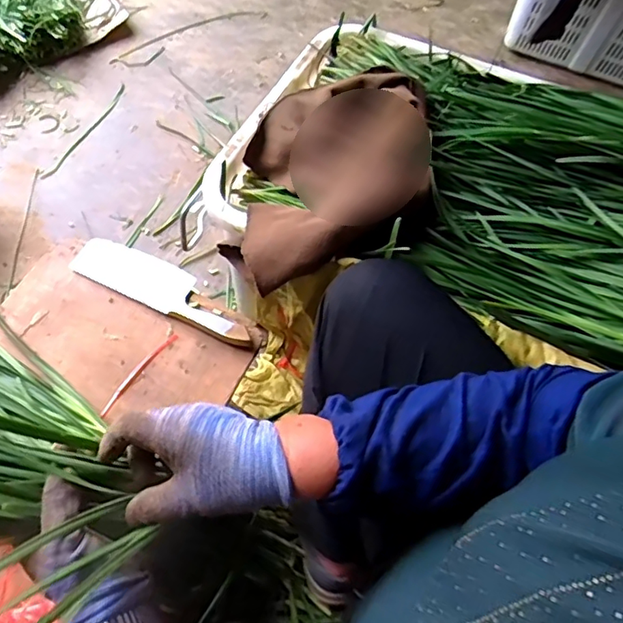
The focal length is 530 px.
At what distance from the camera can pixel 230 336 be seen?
2.236ft

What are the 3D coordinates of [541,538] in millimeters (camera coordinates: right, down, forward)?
(110, 111, 288)

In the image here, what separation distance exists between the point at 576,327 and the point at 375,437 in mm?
339

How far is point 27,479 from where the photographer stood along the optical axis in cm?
38.6

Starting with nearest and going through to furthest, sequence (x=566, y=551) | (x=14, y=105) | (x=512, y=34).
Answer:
(x=566, y=551) → (x=14, y=105) → (x=512, y=34)

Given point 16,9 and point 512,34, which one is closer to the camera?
point 16,9

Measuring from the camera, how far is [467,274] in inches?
26.59

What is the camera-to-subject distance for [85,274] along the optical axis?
2.347ft

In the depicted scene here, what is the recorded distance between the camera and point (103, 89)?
4.139 ft

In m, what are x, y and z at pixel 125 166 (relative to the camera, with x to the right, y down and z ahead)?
(-0.434, -0.338, 1.156)

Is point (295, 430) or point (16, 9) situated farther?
point (16, 9)

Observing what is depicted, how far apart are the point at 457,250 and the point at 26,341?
0.578 metres

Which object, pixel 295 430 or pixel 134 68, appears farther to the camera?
pixel 134 68

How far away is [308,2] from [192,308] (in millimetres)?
1227

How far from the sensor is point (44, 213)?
3.501ft

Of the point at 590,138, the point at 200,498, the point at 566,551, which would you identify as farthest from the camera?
the point at 590,138

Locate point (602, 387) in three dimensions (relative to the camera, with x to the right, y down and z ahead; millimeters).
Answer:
(176, 45, 358)

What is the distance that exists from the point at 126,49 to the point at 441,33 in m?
0.893

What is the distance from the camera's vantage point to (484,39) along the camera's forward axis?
1535mm

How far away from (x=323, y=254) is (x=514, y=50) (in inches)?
47.49

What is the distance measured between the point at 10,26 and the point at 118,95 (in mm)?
330

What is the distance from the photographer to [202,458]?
1.276ft

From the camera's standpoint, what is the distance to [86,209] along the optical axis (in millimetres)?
1076
